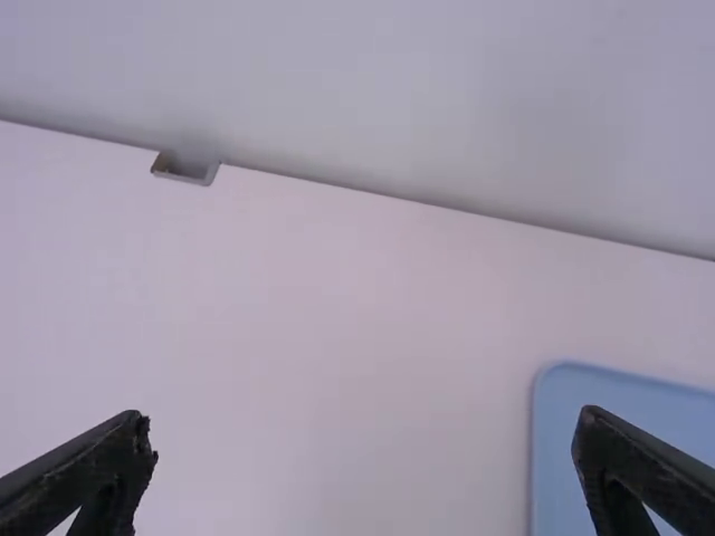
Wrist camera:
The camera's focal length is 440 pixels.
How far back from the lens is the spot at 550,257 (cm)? Roughly 43.1 centimeters
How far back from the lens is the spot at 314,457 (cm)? Roughly 33.1 centimeters
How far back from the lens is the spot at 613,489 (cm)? Roughly 8.2 centimeters
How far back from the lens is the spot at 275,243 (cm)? Roughly 41.5 centimeters
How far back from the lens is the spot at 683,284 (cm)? Roughly 42.8 centimeters
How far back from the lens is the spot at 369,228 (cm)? Roughly 43.1 centimeters
